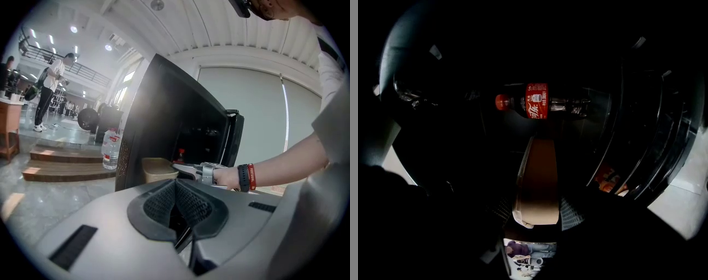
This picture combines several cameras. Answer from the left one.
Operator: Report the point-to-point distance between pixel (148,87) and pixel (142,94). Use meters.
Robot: 0.021
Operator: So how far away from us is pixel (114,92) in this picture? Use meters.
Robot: 3.276
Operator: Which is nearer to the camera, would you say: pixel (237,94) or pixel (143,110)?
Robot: pixel (143,110)
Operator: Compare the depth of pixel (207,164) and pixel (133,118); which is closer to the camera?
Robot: pixel (133,118)
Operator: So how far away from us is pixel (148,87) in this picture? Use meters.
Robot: 0.176
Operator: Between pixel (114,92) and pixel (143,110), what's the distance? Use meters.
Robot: 4.915
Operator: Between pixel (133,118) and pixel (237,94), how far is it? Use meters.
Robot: 2.056
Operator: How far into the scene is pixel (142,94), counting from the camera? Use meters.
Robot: 0.173
